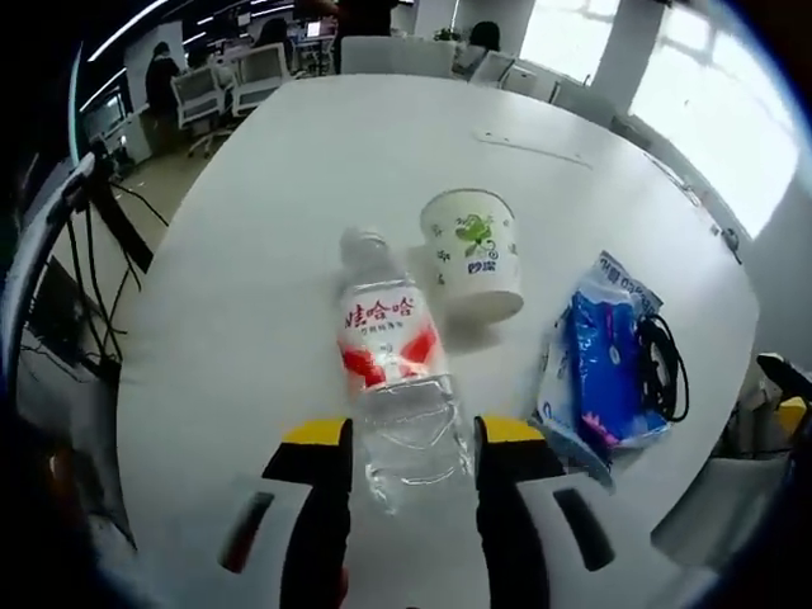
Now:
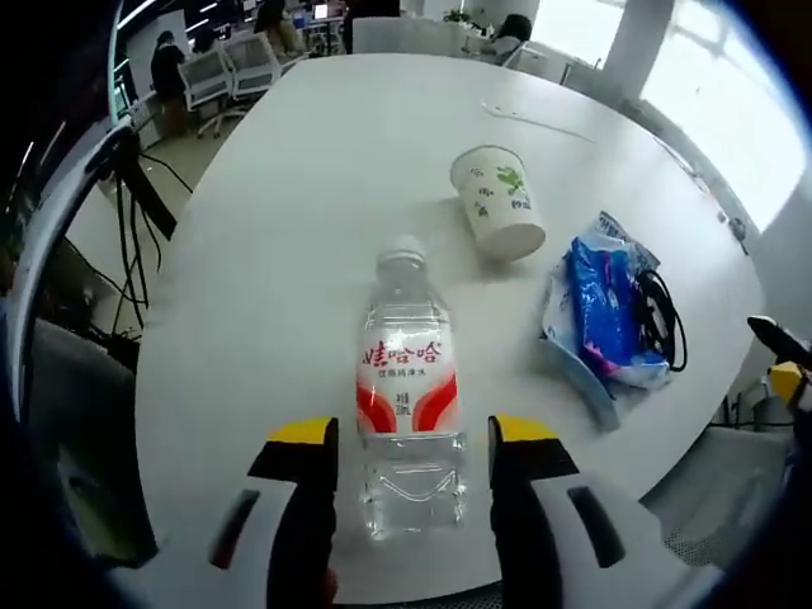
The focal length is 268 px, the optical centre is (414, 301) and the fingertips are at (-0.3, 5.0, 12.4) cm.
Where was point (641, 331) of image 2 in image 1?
[643, 390]
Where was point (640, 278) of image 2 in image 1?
[643, 326]
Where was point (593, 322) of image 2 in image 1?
[592, 387]
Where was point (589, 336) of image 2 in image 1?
[587, 406]
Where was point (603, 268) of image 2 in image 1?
[605, 321]
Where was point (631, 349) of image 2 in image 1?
[631, 409]
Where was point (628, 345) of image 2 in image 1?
[629, 405]
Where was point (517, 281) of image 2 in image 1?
[502, 347]
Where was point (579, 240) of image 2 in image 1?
[579, 295]
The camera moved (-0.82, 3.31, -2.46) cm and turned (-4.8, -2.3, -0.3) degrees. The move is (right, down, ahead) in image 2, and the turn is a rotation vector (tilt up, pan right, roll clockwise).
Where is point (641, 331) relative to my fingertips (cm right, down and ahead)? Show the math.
Same point in image 1: (643, 390)
Lens distortion: too large to triangulate
Depth ~ 16.6 cm
Right of the camera ~ 19.4 cm
Down from the camera ~ 2.6 cm
From the fingertips = (right, down, depth) - fingertips = (19.4, 2.6, 16.6) - (-0.3, 5.0, 12.4) = (19.7, -2.4, 4.2) cm
Would the fingertips close on that exact spot? no
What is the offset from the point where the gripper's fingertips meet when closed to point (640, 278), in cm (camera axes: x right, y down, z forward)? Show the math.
Same point in image 1: (643, 326)
Lens distortion: too large to triangulate
Depth ~ 20.0 cm
Right of the camera ~ 23.1 cm
Down from the camera ~ -2.4 cm
From the fingertips = (right, down, depth) - fingertips = (23.1, -2.4, 20.0) - (-0.3, 5.0, 12.4) = (23.4, -7.4, 7.6) cm
Would the fingertips close on that exact spot? no
